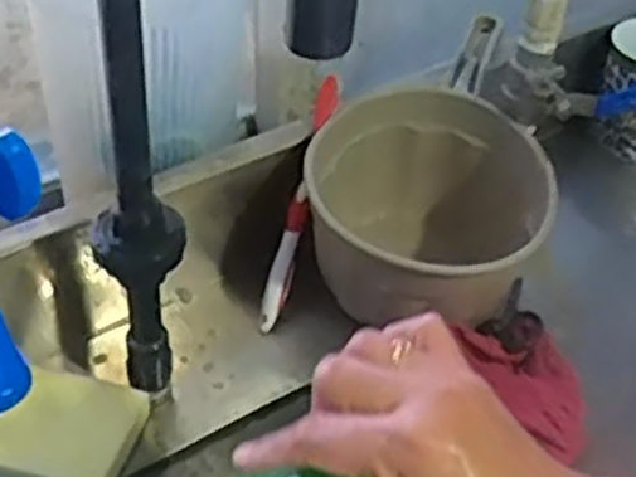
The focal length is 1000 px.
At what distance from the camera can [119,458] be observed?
0.604 meters

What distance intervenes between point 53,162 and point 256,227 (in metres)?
0.153

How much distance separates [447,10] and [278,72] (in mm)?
167

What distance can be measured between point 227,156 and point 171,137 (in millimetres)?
43

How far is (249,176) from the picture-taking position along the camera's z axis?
0.697 meters

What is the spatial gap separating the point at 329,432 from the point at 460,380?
0.053 meters

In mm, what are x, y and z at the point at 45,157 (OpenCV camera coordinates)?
(-197, -58, 730)

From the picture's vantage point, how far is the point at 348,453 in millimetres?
366

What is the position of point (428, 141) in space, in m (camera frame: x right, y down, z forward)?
(0.083, -0.073, 0.751)

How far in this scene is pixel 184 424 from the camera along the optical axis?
0.676 m

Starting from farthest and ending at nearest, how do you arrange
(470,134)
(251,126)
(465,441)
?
(251,126) → (470,134) → (465,441)

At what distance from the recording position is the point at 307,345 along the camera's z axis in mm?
704

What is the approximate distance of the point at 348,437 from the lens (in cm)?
36.8

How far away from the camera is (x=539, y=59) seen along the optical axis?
2.258 ft

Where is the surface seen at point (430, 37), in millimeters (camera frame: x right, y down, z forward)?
(95, -171, 847)

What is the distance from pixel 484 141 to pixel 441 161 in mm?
38

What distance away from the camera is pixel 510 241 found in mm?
741

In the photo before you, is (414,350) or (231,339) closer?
(414,350)

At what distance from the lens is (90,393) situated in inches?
24.60

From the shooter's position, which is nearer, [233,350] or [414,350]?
[414,350]

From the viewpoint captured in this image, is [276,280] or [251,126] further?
[251,126]

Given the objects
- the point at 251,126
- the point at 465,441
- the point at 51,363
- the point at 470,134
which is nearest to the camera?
the point at 465,441

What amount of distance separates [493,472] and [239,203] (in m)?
0.379
